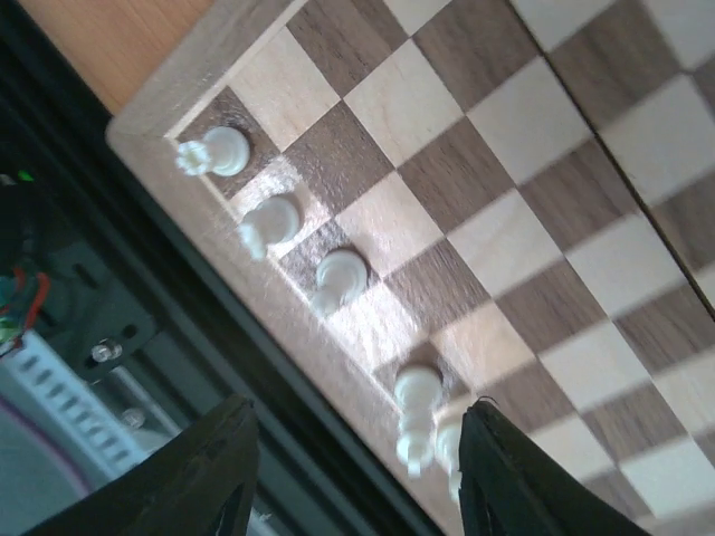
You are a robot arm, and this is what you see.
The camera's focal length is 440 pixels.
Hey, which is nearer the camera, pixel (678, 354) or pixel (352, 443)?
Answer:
Pixel (678, 354)
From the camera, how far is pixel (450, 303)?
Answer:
6.7 inches
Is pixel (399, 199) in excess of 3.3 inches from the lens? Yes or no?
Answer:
Yes
